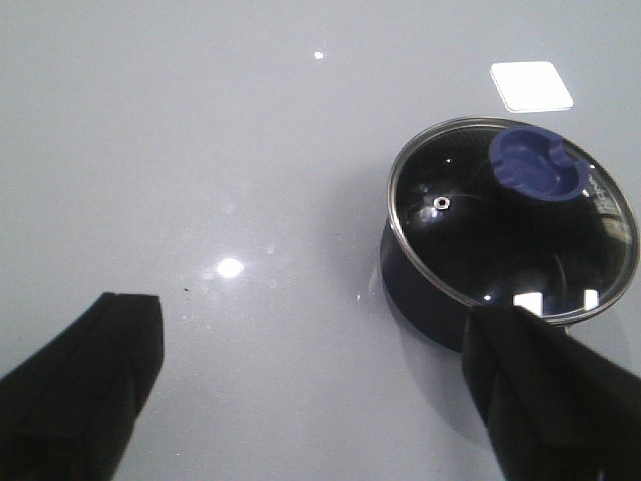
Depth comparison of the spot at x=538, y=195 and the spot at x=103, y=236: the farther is the spot at x=103, y=236.
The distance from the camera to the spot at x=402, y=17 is 62.9 centimetres.
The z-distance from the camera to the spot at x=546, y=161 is 31.4 centimetres.
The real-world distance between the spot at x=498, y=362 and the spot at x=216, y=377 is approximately 30.6 centimetres.
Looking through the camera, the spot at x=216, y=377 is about 36.2 centimetres away.
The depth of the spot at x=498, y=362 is 9.1 centimetres.
